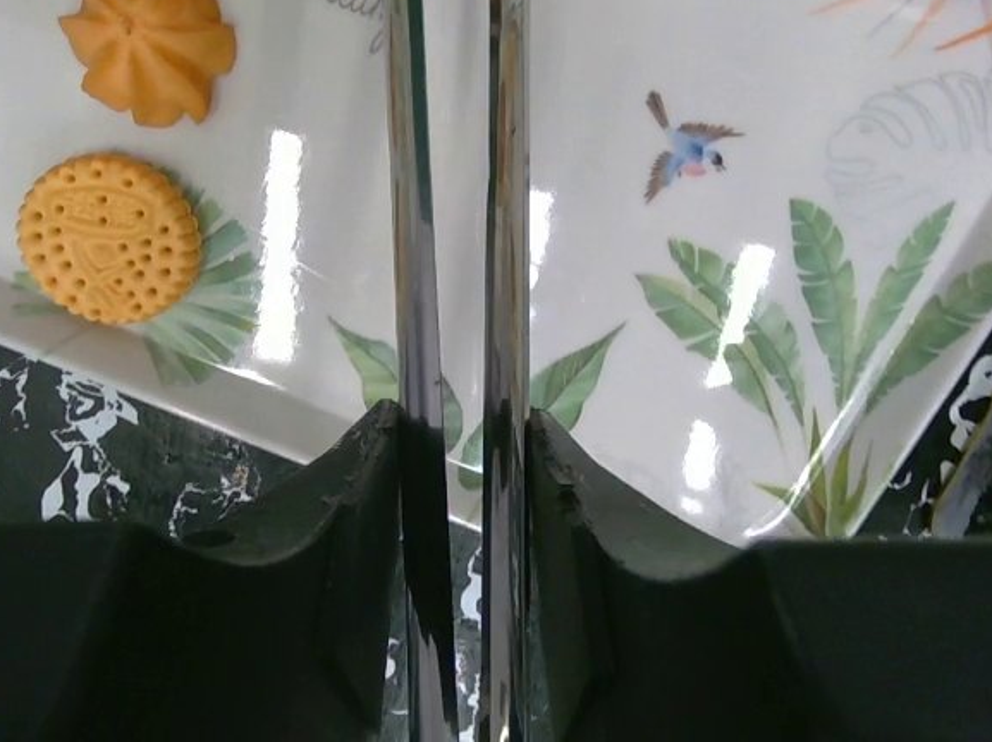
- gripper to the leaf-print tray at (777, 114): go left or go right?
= right
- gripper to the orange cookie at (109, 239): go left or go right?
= left
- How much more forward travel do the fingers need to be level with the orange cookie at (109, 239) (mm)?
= 55
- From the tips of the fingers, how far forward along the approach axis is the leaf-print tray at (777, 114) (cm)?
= 9.5
